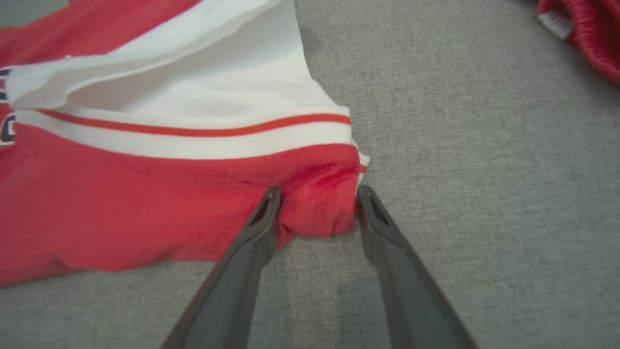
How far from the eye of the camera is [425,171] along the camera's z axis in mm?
104

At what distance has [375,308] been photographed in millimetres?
88

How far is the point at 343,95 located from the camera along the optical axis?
0.123 metres

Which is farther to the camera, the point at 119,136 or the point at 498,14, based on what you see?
the point at 498,14

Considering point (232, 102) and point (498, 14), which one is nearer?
point (232, 102)

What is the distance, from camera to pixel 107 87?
113 mm

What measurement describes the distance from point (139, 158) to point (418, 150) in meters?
0.130

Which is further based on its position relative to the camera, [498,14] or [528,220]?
[498,14]

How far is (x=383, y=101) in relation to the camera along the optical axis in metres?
0.120

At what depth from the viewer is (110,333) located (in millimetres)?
95

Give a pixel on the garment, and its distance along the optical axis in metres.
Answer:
(120, 208), 0.107 metres

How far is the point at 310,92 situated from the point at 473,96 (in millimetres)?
81

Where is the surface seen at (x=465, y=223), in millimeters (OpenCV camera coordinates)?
(64, 21, 95)

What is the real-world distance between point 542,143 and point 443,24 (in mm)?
85

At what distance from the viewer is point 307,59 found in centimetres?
13.6

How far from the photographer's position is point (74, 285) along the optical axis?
103mm

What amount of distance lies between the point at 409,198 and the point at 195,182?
0.308ft

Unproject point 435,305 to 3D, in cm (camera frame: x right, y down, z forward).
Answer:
(3.3, 3.4, 6.0)
